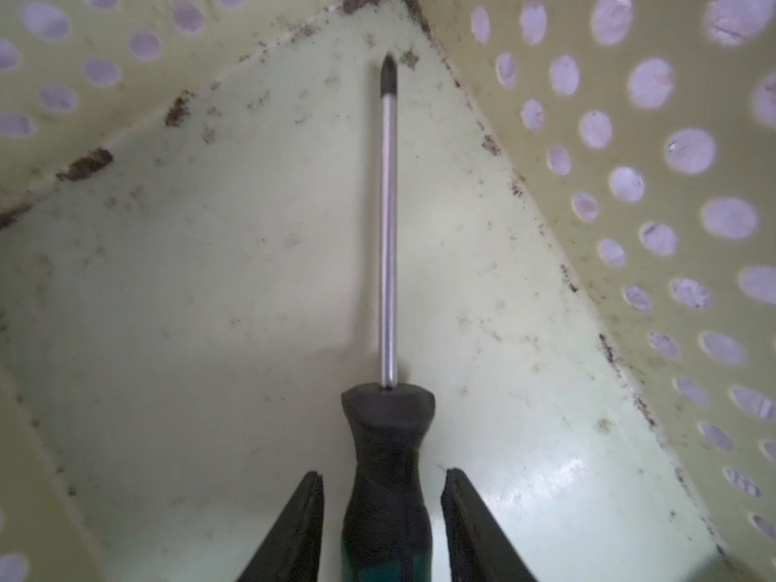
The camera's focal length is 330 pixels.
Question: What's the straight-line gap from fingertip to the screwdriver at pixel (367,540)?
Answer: Close to 0.5 in.

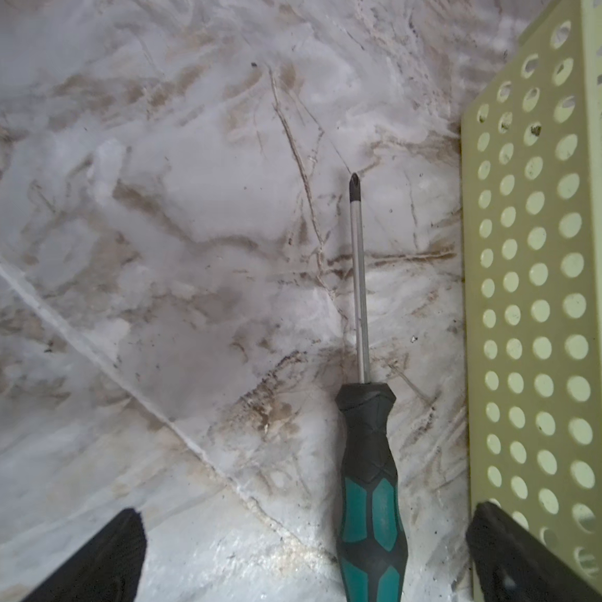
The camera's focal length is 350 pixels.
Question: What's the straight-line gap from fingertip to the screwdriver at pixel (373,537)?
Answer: Close to 2.9 in.

